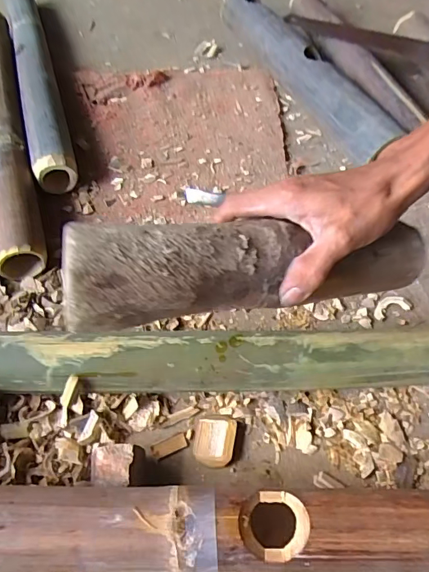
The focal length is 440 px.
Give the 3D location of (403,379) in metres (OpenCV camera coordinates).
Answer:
(0.186, 0.092, 0.440)

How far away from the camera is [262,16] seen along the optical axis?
0.783 metres

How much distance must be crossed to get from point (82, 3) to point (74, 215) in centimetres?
66.9

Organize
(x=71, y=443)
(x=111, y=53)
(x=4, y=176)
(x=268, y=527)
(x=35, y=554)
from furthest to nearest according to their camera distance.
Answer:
(x=111, y=53), (x=4, y=176), (x=71, y=443), (x=268, y=527), (x=35, y=554)

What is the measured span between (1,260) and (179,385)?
0.254 metres

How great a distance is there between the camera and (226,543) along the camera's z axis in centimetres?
32.8

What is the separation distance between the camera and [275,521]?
347 mm

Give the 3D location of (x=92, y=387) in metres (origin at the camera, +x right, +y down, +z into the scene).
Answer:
(-0.118, 0.098, 0.424)

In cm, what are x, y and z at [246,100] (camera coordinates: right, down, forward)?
(5.4, -31.3, 75.0)

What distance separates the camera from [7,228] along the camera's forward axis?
1.690ft

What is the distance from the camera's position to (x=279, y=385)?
0.435 meters

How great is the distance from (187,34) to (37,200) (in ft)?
1.809

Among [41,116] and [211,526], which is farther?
[41,116]

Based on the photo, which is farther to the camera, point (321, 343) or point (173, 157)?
point (173, 157)

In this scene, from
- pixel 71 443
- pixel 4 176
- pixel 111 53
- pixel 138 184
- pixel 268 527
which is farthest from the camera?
pixel 111 53

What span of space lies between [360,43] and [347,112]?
0.677 ft

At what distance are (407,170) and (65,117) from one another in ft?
1.912

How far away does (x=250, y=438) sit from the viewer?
17.55 inches

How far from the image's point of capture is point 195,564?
1.072 ft

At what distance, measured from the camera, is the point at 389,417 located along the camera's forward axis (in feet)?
1.494

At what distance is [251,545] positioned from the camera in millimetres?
332

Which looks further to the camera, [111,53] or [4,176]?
[111,53]

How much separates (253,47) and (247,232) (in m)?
0.627
